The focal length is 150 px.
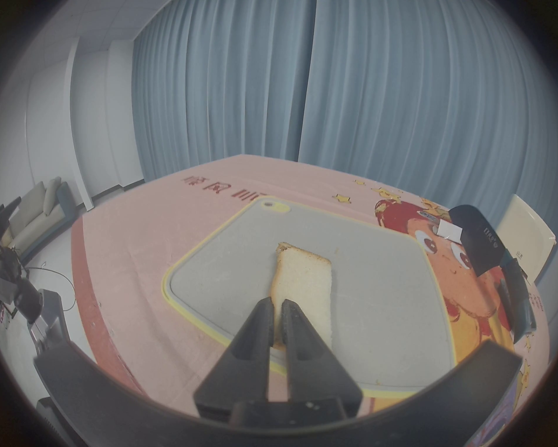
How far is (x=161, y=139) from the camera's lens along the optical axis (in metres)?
1.489

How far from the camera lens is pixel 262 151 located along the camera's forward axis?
102.6 cm

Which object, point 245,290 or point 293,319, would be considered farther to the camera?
point 245,290

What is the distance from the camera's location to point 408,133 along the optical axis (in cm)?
58.7

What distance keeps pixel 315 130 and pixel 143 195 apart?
0.901 metres

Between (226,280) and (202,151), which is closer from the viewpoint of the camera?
(226,280)

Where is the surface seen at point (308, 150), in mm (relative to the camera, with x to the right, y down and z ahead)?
(181, -451, 884)

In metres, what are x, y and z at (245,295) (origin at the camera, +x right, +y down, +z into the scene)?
(-0.025, 0.054, 0.107)

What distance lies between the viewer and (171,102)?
114.8 centimetres

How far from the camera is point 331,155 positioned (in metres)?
0.847

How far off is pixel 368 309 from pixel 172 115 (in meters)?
2.092

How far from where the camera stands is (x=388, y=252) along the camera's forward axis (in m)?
0.152

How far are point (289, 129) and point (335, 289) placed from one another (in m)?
0.981

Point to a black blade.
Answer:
(483, 241)

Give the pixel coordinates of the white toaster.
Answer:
(526, 235)

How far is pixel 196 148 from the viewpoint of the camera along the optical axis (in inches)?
52.20

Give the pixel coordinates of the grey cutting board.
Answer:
(378, 302)

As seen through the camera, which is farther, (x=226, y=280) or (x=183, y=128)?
(x=183, y=128)

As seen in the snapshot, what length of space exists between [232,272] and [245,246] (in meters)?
0.034

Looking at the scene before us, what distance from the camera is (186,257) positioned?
132mm
